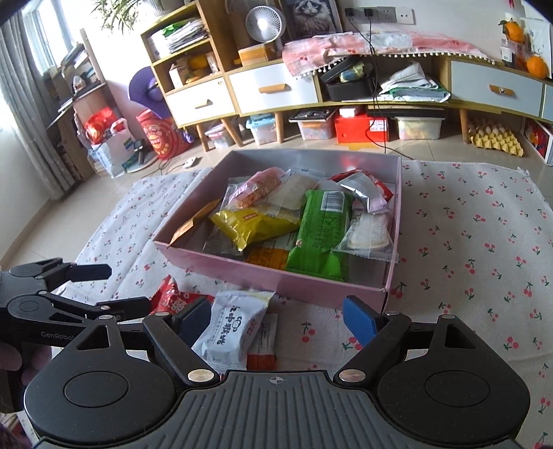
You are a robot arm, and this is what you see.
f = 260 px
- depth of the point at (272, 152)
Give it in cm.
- The estimated depth of the point at (272, 152) from the camera is 35.6 cm.
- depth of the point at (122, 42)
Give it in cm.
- The estimated depth of the point at (122, 42) from the camera is 108.6 cm.
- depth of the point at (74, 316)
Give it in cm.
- The estimated depth of the point at (74, 316) from the camera is 13.6 cm.
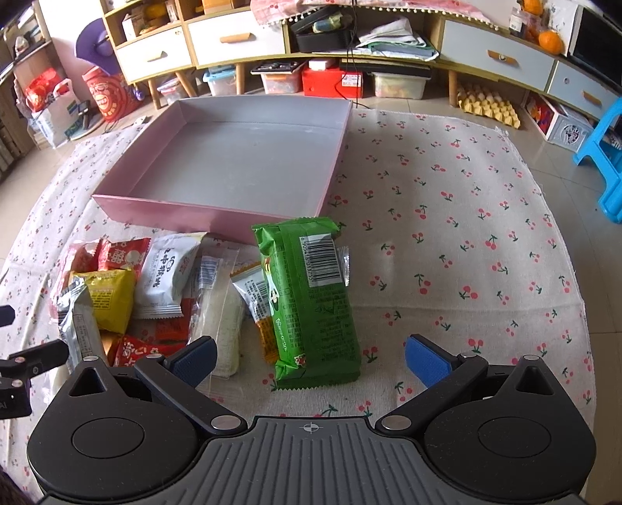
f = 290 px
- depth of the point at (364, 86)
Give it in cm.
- The estimated depth of the point at (364, 86) from the camera is 95.2 cm.
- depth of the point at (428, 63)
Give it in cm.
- The estimated depth of the point at (428, 63) from the camera is 77.0 cm.
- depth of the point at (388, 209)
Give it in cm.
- The estimated depth of the point at (388, 209) from the camera is 26.3 cm.
